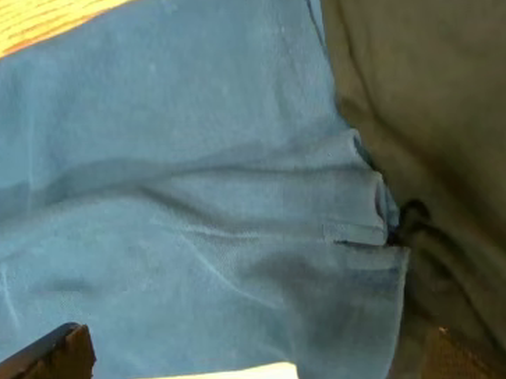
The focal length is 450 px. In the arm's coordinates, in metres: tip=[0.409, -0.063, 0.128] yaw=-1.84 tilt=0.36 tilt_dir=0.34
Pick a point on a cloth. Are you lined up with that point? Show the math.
Cloth: at (138, 194)
Spot straight below the gripper: (313, 222)
Error right in the picture ~ -0.092 m
Error up in the picture ~ 0.010 m
Picture right, in the arm's axes = (cos(yaw), sin(yaw)) = (cos(-1.84), sin(-1.84)) = (-0.266, -0.964)
Picture up, in the arm's axes = (-sin(yaw), cos(yaw)) = (0.964, -0.266)
Move = error right * picture right + error up * picture up = -0.092 * (-0.266, -0.964) + 0.010 * (0.964, -0.266) = (0.034, 0.086) m
Goal = tip + move = (0.409, -0.063) + (0.034, 0.086) = (0.443, 0.023) m
Length of the move = sqrt(0.034**2 + 0.086**2) = 0.092 m
Lined up (within 0.02 m)? 0.092 >= 0.02, so no
